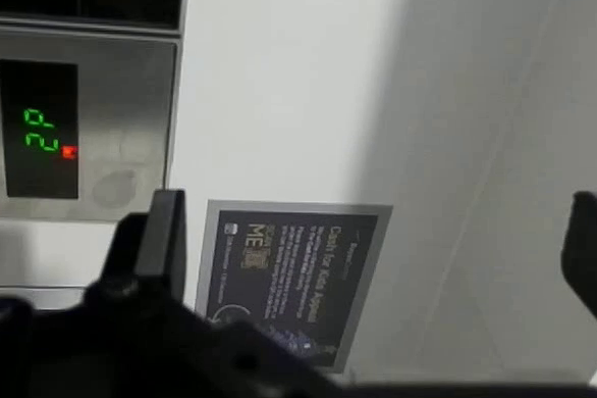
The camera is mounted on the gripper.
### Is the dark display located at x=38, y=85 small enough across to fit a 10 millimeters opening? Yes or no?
no

